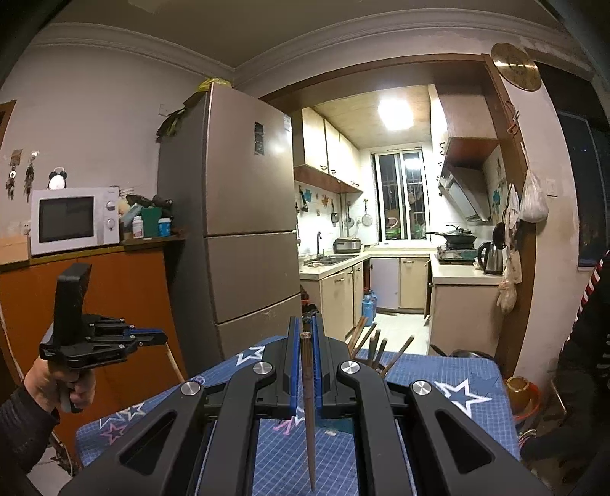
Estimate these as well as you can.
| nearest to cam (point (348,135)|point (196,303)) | point (196,303) |
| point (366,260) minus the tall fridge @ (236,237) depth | 2.00 m |
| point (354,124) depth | 2.37 m |
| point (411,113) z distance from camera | 1.96 m |
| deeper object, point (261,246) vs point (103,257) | point (261,246) |
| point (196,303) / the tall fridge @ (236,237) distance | 0.35 m |
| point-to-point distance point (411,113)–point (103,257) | 2.79 m |
